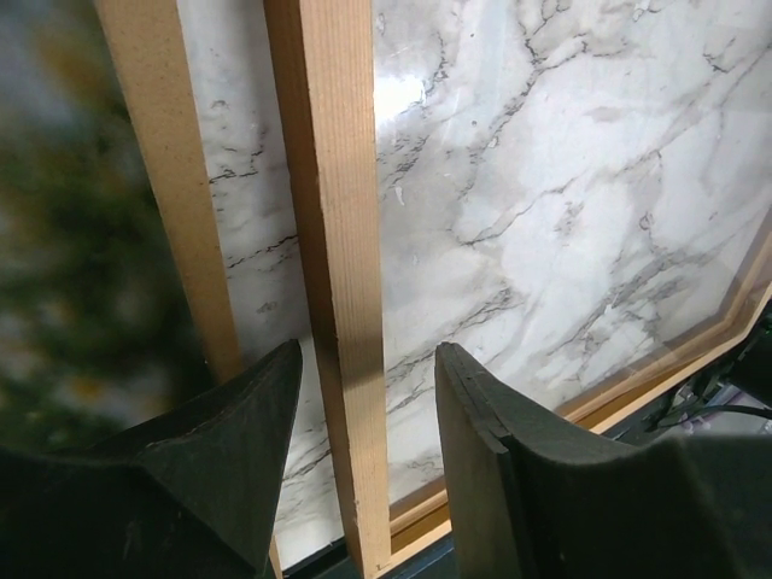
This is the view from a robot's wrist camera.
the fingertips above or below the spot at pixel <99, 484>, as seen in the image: above
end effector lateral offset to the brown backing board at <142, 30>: left by 38 mm
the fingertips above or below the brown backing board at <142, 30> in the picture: below
